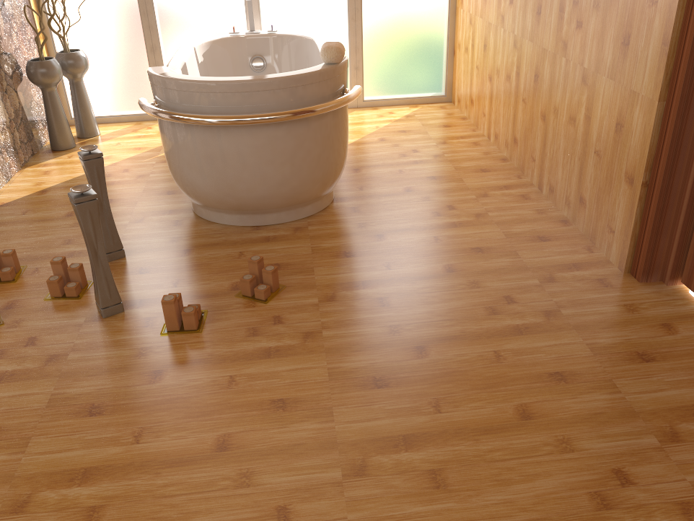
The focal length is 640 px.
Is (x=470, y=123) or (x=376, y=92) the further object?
(x=376, y=92)

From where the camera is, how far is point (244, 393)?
189 centimetres

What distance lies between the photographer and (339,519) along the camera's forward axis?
149 centimetres

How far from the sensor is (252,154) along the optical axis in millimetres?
2604

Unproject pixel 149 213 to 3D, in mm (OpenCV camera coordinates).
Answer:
(-950, -224, 3079)

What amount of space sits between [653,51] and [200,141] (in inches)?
66.7

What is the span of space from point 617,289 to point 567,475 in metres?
0.98

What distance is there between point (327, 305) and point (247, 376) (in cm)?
46

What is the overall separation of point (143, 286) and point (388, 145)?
6.30 feet

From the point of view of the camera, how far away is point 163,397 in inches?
74.4

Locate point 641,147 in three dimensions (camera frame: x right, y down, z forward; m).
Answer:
(1.03, -0.40, 2.24)

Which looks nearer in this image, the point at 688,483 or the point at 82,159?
the point at 688,483

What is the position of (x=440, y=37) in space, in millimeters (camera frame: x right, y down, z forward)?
(659, -1575, 4516)

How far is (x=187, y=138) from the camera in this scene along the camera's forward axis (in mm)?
2629

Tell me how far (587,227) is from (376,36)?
2409 millimetres

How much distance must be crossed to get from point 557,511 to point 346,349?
817 mm

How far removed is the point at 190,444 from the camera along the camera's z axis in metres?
1.72

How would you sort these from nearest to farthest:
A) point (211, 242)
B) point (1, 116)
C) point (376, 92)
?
point (211, 242) < point (1, 116) < point (376, 92)

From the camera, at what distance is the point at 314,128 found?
266 centimetres

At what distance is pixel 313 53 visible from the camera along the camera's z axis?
3824 mm

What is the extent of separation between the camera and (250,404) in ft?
6.08

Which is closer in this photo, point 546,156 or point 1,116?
point 546,156

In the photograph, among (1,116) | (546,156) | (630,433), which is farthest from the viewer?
(1,116)
